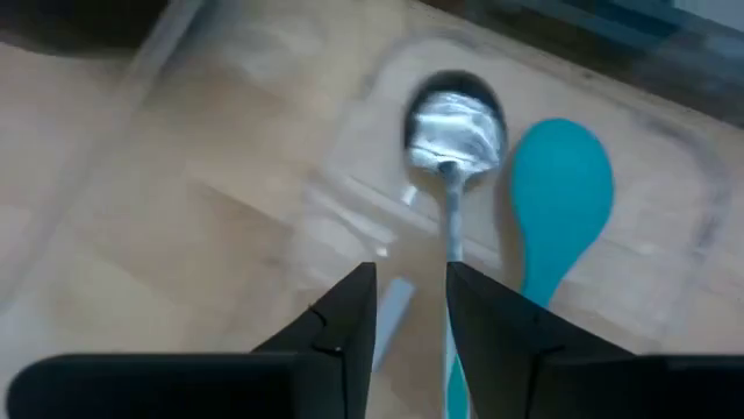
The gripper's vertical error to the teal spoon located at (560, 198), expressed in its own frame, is 12 millimeters up.
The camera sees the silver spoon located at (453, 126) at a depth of 136 millimeters.
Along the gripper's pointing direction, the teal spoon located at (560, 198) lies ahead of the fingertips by 36 millimeters.
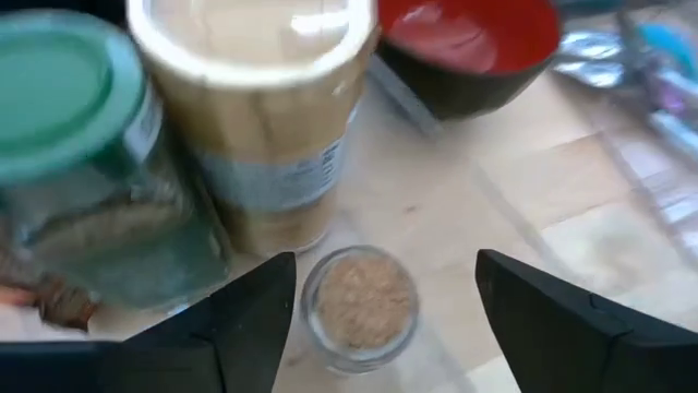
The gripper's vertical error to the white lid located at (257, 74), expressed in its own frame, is 55 millimeters up.
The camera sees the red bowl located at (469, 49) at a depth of 210 millimeters.
